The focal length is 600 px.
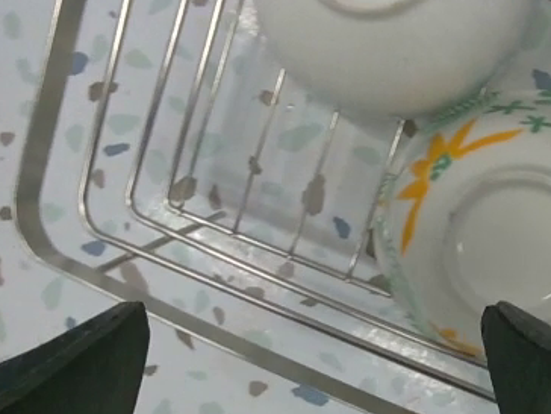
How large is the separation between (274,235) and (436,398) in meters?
0.12

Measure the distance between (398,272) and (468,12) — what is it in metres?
0.10

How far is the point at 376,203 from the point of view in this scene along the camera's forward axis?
294 millimetres

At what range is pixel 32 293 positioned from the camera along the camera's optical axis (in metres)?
0.36

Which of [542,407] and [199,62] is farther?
[199,62]

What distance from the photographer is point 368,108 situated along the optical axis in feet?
0.80

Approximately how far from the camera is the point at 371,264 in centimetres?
29.6

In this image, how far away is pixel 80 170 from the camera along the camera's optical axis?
350 millimetres

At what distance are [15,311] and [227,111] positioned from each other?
0.596 ft

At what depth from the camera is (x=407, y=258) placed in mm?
225

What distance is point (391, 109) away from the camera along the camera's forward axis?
0.788 ft

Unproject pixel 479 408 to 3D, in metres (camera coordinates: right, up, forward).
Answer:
(0.100, -0.099, 0.281)

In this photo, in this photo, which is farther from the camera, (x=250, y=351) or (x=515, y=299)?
(x=250, y=351)

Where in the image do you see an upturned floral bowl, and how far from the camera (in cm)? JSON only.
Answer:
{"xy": [526, 226], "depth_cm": 20.0}

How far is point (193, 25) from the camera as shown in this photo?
32.4 cm

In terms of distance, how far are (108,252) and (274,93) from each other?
0.13 metres

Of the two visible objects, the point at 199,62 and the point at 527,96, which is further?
the point at 199,62

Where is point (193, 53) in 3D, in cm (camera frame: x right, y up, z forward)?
(-4.3, 8.1, 32.4)
